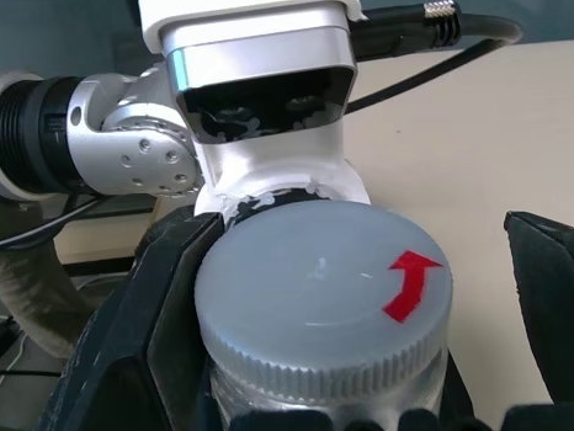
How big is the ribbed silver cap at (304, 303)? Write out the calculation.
True size ≈ 4.6 cm
Endpoints: (198, 317), (451, 285)
Apparent size = sqrt((451 - 198)^2 + (317 - 285)^2) = 255 px
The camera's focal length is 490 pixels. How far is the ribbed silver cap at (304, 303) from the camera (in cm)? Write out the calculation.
Depth = focal length * true size / apparent size = 490 * 4.6 / 255 = 8.8 cm
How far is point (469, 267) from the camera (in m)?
0.332
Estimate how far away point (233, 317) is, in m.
0.085
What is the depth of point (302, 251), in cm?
9.7
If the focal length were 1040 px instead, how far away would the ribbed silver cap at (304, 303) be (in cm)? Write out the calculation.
Depth = focal length * true size / apparent size = 1040 * 4.6 / 255 = 18.8 cm
